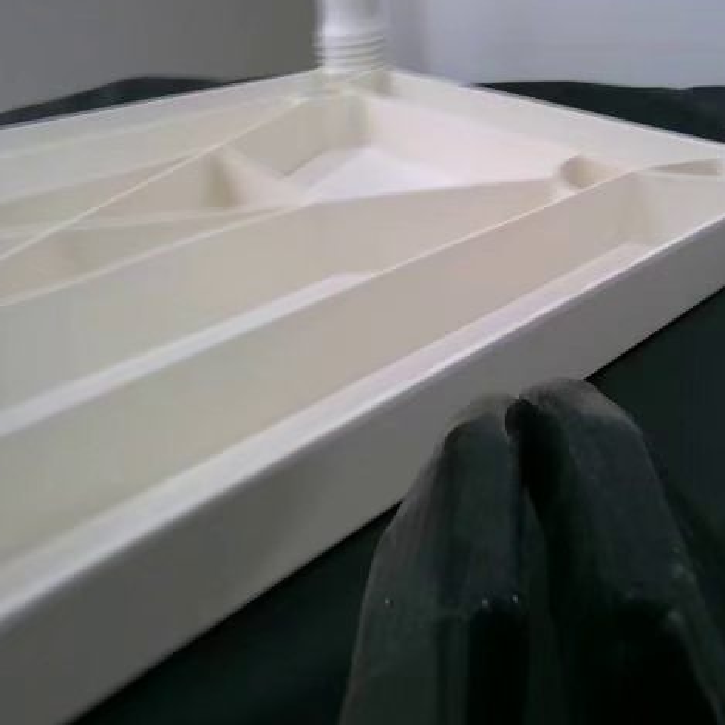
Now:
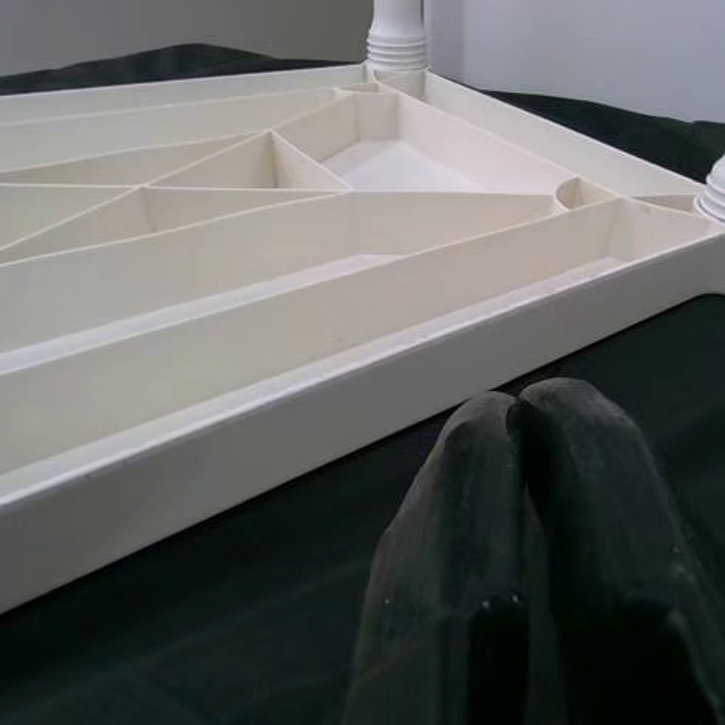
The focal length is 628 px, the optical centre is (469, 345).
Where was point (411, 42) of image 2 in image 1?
[368, 38]
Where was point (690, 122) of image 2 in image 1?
[686, 90]
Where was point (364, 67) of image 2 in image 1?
[316, 73]
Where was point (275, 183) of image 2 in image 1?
[226, 205]
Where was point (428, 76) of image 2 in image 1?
[390, 75]
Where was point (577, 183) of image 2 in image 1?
[579, 161]
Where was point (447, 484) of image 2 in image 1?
on the gripper
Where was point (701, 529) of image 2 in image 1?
on the gripper
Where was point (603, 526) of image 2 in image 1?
on the gripper
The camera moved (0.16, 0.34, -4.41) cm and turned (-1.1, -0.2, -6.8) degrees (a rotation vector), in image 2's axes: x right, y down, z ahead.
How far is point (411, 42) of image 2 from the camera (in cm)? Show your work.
Same point in image 1: (368, 38)
Lens distortion: small
With the camera's turn undone = (368, 38) rotated by (1.1, 0.2, 6.8) degrees = (407, 13)
Disparity in y = 13 - 42 = -29 px
Pixels from centre = 13 - 345 = -332 px
Depth = (focal length * move down - pixels from centre * move ahead) / disparity = (628 * 0.34 - (-332) * (-4.41)) / (-29) = (213.52 - 1464.12) / (-29) = -1250.6 / (-29) = 43.1 cm
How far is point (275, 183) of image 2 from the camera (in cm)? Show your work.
Same point in image 1: (226, 205)
Lens distortion: small
With the camera's turn undone = (226, 205) rotated by (1.1, 0.2, 6.8) degrees = (246, 165)
Disparity in x = 246 - 275 = -29 px
Pixels from centre = 246 - 469 = -223 px
Depth = (focal length * move right - pixels from centre * move ahead) / disparity = (628 * 0.16 - (-223) * (-4.41)) / (-29) = (100.48 - 983.43) / (-29) = -882.95 / (-29) = 30.4 cm
